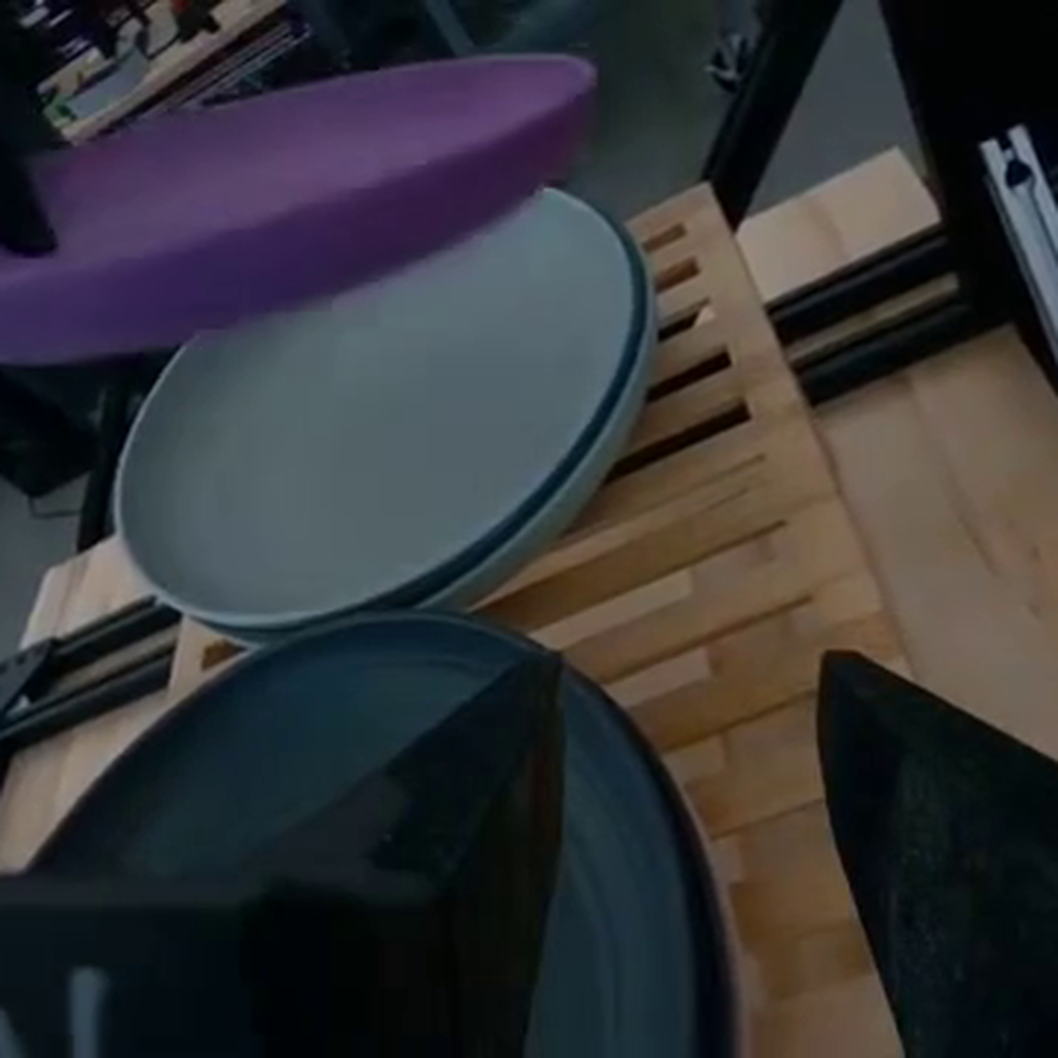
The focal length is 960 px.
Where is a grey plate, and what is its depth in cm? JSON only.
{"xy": [362, 430], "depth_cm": 32.3}
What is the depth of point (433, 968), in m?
0.052
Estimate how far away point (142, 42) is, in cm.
250.6
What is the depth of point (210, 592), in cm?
29.4
